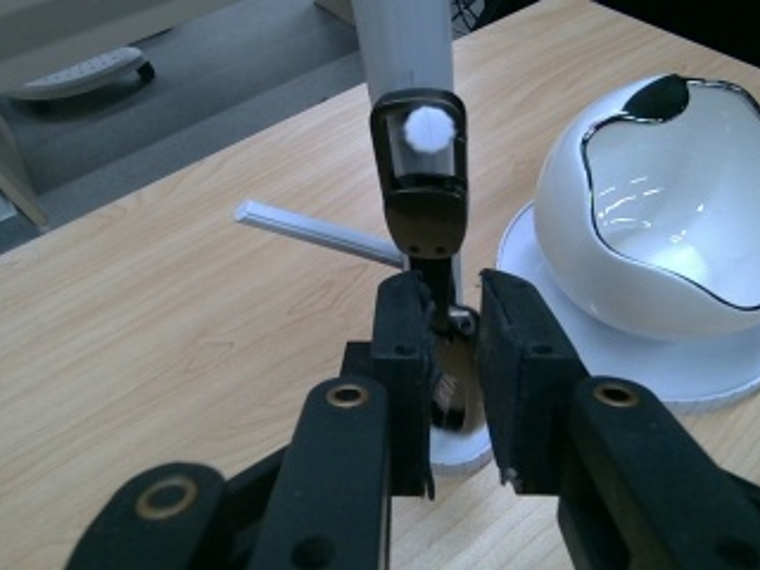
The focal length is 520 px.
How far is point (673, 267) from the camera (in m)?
0.299
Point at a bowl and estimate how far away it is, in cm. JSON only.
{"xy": [682, 193], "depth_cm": 29.5}
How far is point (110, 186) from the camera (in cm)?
137.6
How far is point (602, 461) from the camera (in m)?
0.061
